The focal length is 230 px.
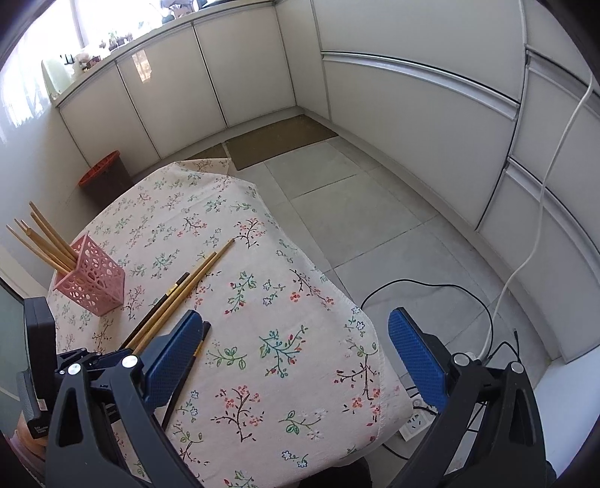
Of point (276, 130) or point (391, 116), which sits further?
point (276, 130)

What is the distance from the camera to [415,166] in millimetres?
562

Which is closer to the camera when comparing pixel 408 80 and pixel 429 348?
pixel 429 348

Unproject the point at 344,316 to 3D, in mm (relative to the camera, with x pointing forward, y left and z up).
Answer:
(235, -51, -73)

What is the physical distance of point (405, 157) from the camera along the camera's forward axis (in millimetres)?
579

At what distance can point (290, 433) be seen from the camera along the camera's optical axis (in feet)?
0.49

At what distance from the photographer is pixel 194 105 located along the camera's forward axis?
91.8 cm

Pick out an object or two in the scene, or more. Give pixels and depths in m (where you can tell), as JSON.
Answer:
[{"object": "holder", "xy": [93, 285]}, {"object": "power strip", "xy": [416, 424], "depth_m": 0.280}, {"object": "wooden chopsticks", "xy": [187, 289], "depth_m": 0.262}]

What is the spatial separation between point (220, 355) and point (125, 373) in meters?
0.17

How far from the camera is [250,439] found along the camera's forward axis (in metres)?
0.15

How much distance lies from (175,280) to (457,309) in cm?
55.5

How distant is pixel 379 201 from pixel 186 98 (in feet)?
3.34

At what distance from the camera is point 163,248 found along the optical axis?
322mm

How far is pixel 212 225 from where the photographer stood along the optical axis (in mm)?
328

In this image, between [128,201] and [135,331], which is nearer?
[135,331]

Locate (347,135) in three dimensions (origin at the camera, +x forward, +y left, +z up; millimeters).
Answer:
(889, -219, 481)

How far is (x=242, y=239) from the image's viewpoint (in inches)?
11.76

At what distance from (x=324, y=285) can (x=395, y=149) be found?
0.55 metres
